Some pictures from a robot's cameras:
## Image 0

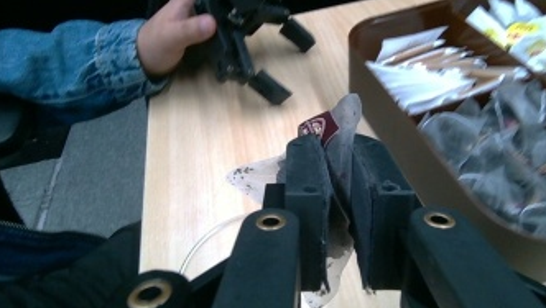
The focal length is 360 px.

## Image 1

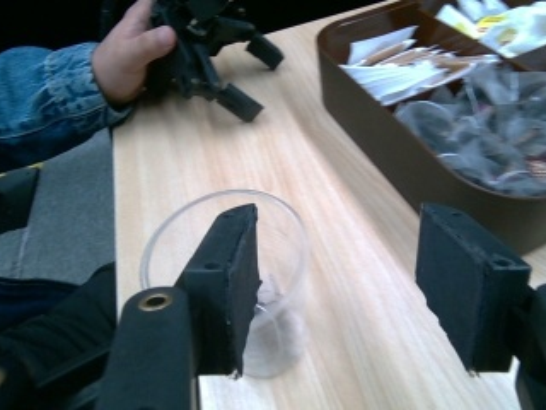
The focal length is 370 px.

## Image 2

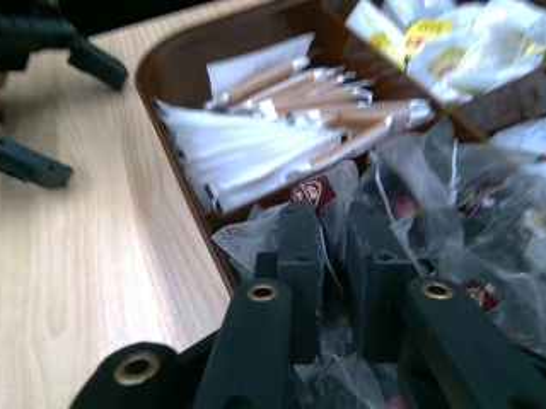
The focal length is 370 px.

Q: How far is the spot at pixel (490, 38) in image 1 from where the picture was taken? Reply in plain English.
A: The scene depth at the spot at pixel (490, 38) in image 1 is 0.307 m.
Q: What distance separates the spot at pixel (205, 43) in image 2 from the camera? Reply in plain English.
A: Along the camera's viewing axis, the spot at pixel (205, 43) in image 2 is 0.217 m out.
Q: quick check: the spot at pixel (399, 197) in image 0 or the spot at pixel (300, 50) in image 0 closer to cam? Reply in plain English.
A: Between the spot at pixel (399, 197) in image 0 and the spot at pixel (300, 50) in image 0, the one more in the foreground is the spot at pixel (399, 197) in image 0.
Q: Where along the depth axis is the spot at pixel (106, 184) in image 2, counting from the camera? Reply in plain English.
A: The distance between the lens and the spot at pixel (106, 184) in image 2 is 0.242 m.
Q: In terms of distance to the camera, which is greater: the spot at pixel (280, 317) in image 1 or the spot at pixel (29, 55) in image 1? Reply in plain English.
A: Of the pair the spot at pixel (280, 317) in image 1 and the spot at pixel (29, 55) in image 1, the one farther out is the spot at pixel (29, 55) in image 1.
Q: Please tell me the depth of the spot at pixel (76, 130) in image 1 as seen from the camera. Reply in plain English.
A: The camera sees the spot at pixel (76, 130) in image 1 at a depth of 0.388 m.
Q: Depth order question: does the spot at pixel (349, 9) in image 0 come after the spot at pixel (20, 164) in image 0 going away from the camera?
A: no
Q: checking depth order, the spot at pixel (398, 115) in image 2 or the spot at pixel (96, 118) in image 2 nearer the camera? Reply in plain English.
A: Of the spot at pixel (398, 115) in image 2 and the spot at pixel (96, 118) in image 2, the camera is closer to the spot at pixel (398, 115) in image 2.
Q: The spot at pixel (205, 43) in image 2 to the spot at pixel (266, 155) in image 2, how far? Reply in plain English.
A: The direct distance between the spot at pixel (205, 43) in image 2 and the spot at pixel (266, 155) in image 2 works out to 0.096 m.
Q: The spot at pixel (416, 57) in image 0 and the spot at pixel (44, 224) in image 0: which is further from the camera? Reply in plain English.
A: Between the spot at pixel (416, 57) in image 0 and the spot at pixel (44, 224) in image 0, the greater distance from the camera belongs to the spot at pixel (44, 224) in image 0.
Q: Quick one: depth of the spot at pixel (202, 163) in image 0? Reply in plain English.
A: The depth of the spot at pixel (202, 163) in image 0 is 0.336 m.
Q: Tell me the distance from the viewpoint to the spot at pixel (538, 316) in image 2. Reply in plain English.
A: The estimated depth of the spot at pixel (538, 316) in image 2 from the camera is 0.114 m.
